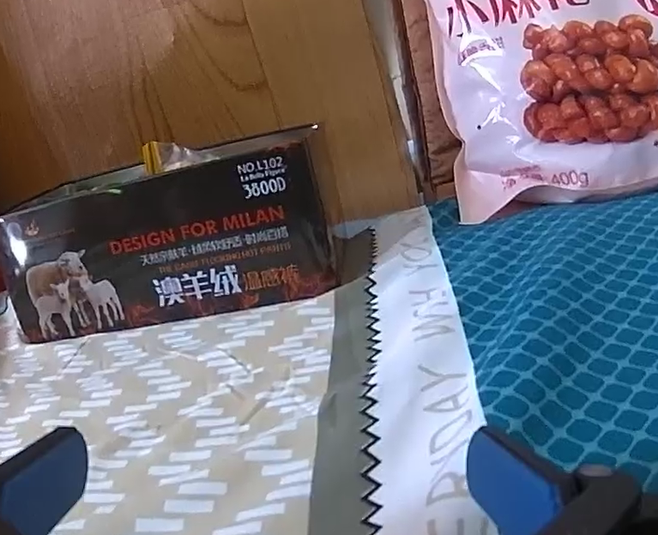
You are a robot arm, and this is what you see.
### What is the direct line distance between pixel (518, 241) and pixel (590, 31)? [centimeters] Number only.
14.3

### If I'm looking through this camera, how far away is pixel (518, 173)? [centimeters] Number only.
38.2

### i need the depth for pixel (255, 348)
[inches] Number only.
11.5

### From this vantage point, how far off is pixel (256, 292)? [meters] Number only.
0.347

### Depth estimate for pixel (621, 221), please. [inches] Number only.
12.6

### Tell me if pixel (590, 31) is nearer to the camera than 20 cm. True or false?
False

